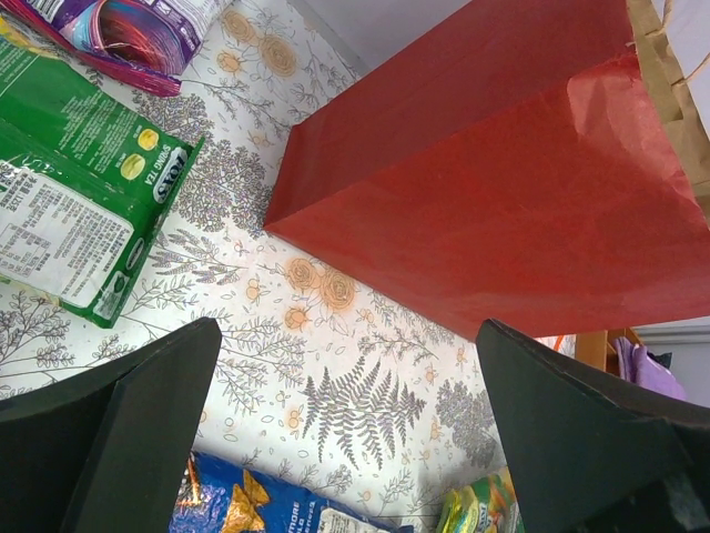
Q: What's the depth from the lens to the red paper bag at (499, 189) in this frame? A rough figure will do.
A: I'd say 24 centimeters.
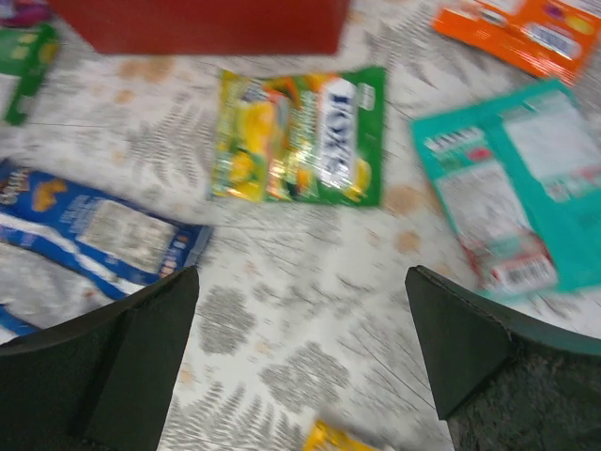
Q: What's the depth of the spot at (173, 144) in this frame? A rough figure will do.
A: I'd say 41 centimeters.
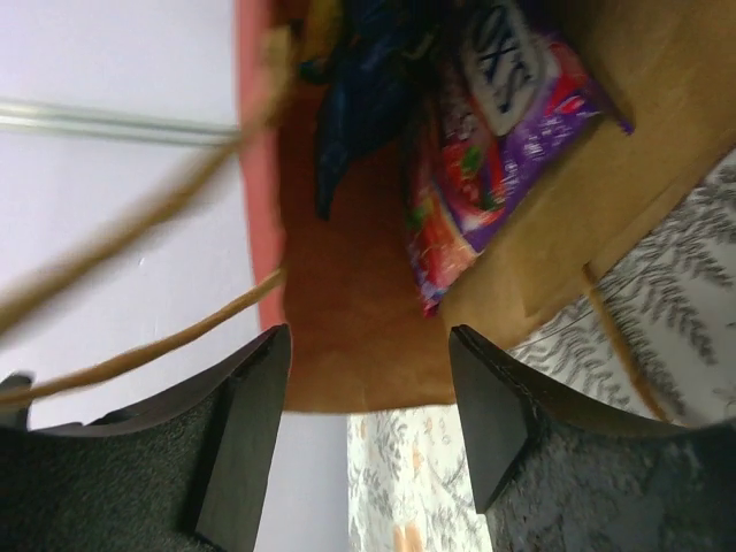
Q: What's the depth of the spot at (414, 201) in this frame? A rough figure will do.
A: I'd say 25 centimeters.
